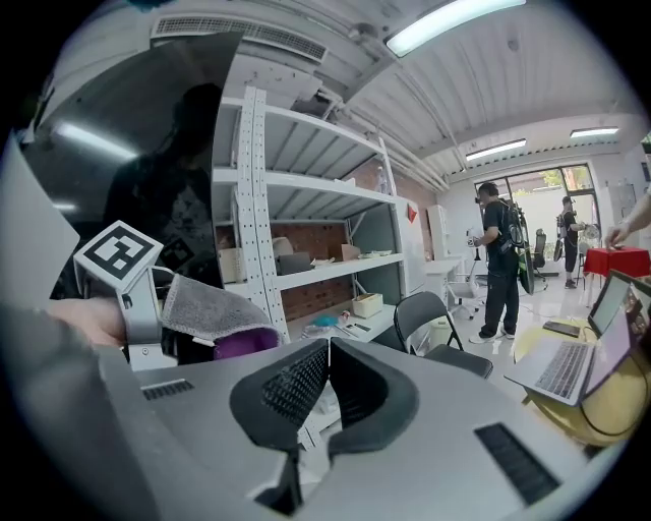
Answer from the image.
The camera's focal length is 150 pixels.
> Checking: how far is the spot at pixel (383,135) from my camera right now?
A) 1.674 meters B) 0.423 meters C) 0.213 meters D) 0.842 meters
A
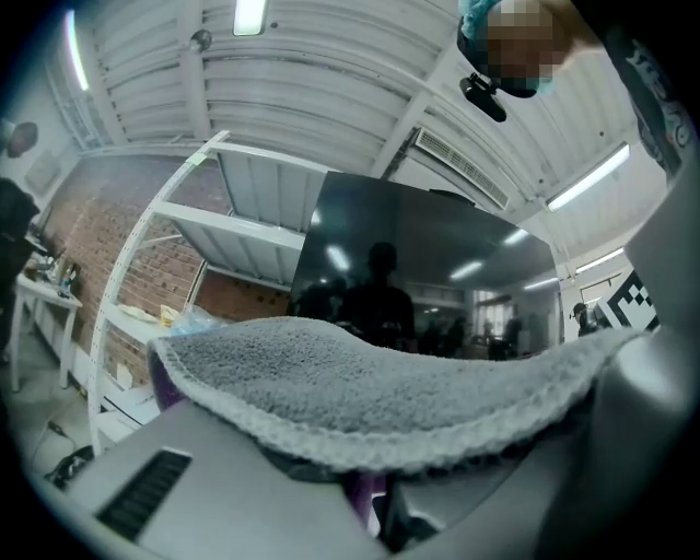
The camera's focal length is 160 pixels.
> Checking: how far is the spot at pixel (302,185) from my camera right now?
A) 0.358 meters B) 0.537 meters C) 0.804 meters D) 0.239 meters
C
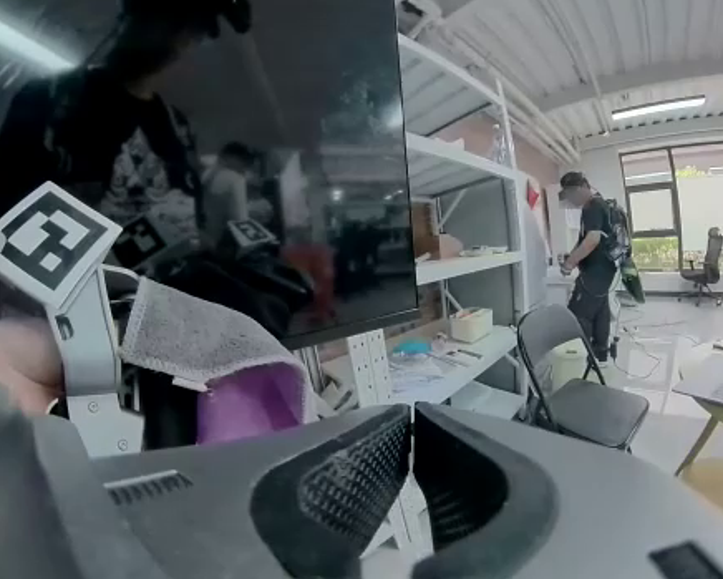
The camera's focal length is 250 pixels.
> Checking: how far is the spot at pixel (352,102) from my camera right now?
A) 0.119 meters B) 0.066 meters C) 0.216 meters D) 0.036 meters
C
